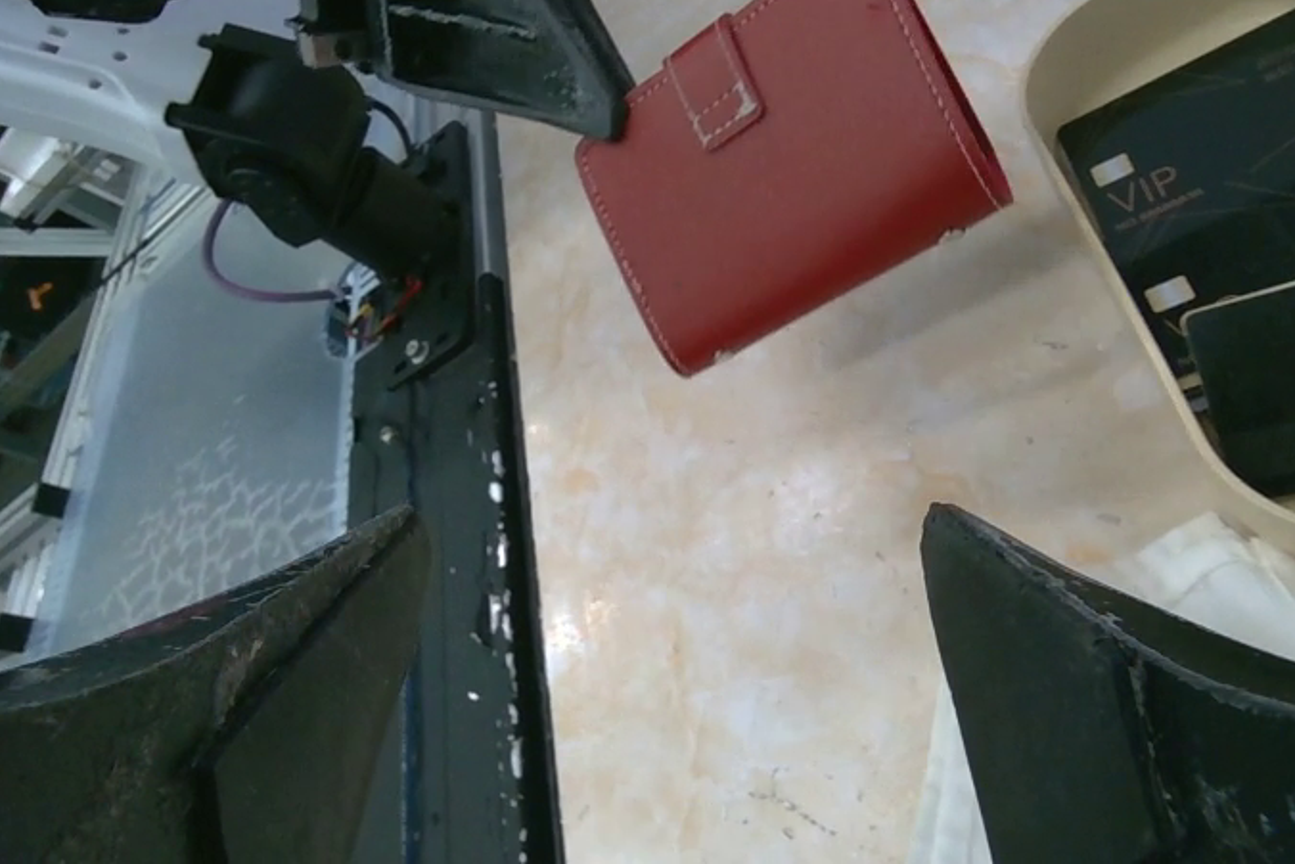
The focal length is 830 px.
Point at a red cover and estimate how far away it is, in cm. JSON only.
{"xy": [801, 163], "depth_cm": 21.9}
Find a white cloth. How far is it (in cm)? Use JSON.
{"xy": [1213, 575], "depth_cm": 21.4}
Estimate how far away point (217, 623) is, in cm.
8.9
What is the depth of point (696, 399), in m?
0.351
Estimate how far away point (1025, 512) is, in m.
0.255
